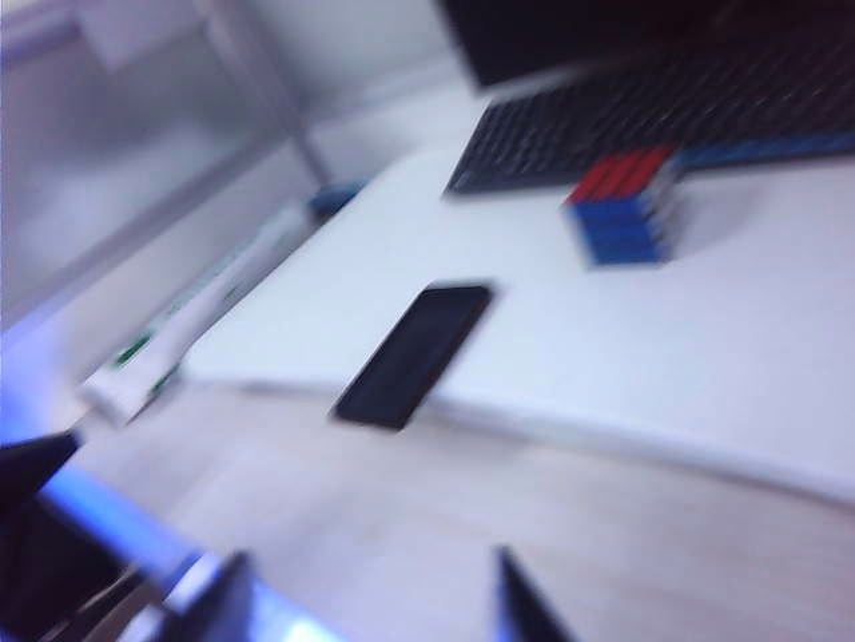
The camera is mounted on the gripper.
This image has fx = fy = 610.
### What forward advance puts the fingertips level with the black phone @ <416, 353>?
Looks like 31cm.

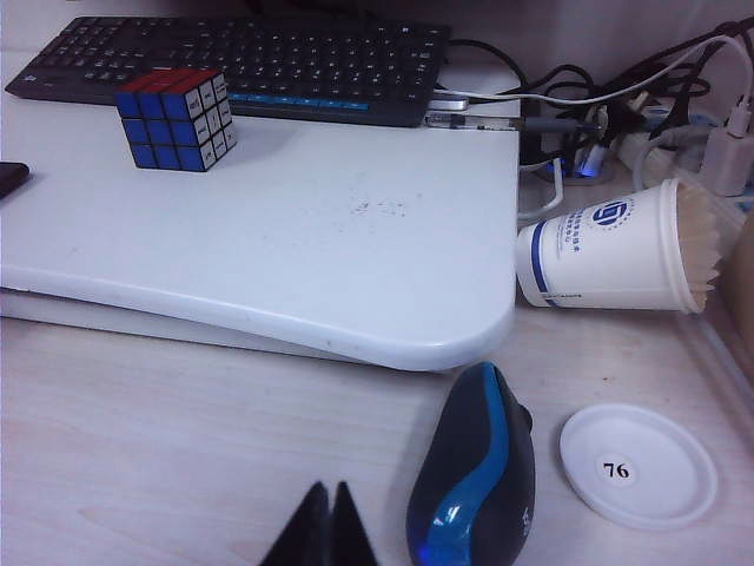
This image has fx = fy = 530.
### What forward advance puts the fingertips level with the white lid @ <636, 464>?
Looks like 12cm.

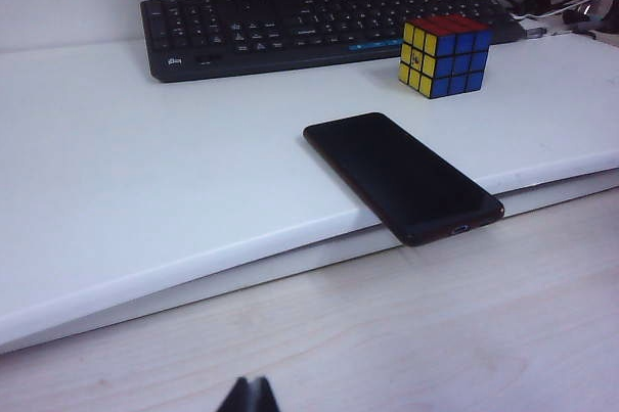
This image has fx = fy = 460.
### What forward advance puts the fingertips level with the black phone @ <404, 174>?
Looks like 22cm.

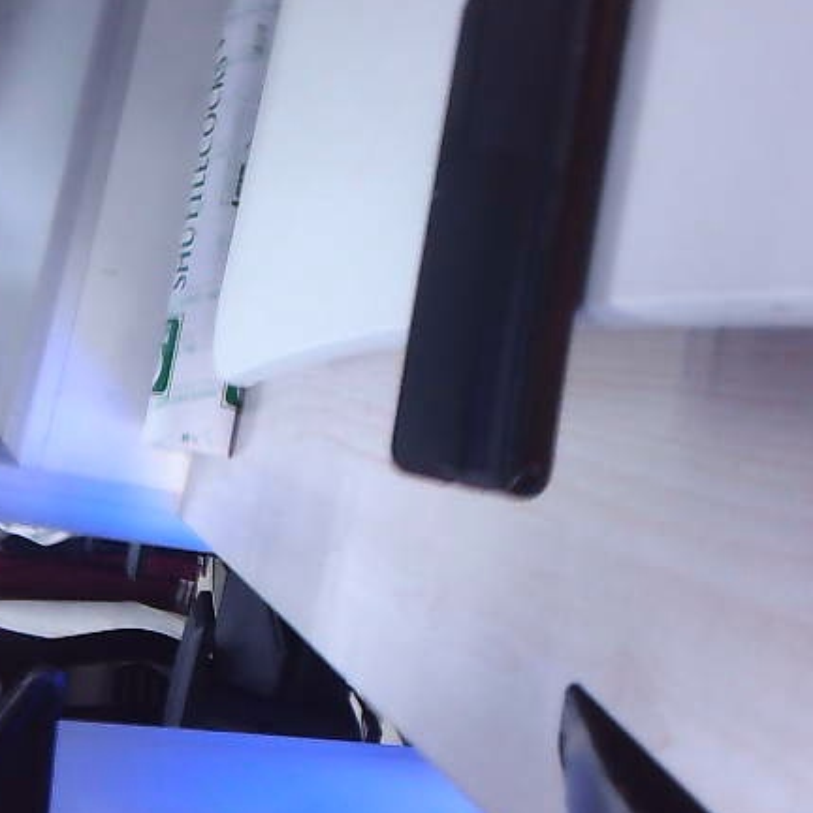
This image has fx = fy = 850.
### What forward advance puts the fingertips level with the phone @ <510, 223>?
Looks like 15cm.

